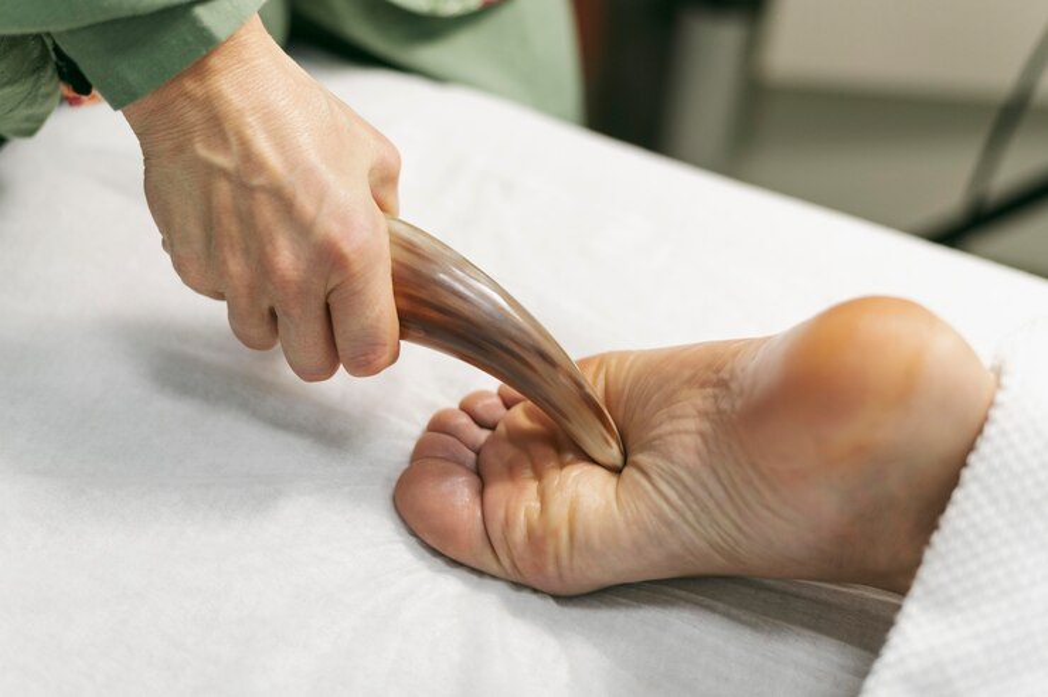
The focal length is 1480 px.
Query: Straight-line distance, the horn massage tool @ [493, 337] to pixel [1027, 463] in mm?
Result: around 174 millimetres
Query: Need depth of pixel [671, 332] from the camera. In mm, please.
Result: around 580 millimetres
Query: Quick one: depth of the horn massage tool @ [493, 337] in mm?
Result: around 497 millimetres
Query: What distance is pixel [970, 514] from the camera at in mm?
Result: around 432 millimetres
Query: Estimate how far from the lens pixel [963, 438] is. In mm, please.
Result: around 437 millimetres
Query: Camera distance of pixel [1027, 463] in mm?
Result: around 430 millimetres
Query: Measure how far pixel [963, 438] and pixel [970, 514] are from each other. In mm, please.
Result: around 23 millimetres
